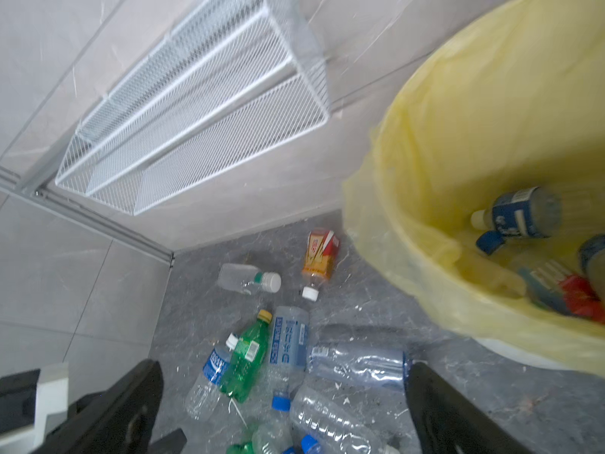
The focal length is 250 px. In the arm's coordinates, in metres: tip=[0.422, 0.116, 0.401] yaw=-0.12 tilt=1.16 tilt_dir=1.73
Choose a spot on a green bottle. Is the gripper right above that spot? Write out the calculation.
Green bottle: at (237, 380)
Going straight down, the gripper lands at: (422, 403)
Error right in the image ≈ -0.301 m
Error up in the image ≈ 0.039 m
Image right, in the arm's axes = (cos(yaw), sin(yaw)) = (cos(-0.12), sin(-0.12)) = (0.993, -0.120)
Image up, in the arm's axes = (-sin(yaw), cos(yaw)) = (0.120, 0.993)
Move = error right × image right + error up × image up = -0.301 × (0.993, -0.120) + 0.039 × (0.120, 0.993) = (-0.294, 0.075) m
Goal = tip + move = (0.422, 0.116) + (-0.294, 0.075) = (0.128, 0.191) m
Distance to move = √((-0.294)² + 0.075²) = 0.303 m
Lined up (within 0.02 m)? 0.303 ≥ 0.02, so no
